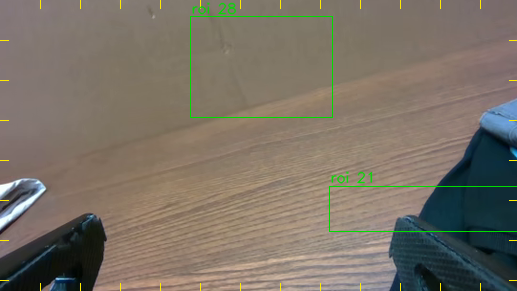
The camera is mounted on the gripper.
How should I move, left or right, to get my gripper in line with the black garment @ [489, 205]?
Pretty sure it's right.

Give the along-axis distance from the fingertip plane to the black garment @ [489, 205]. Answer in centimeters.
Approx. 12.5 cm.

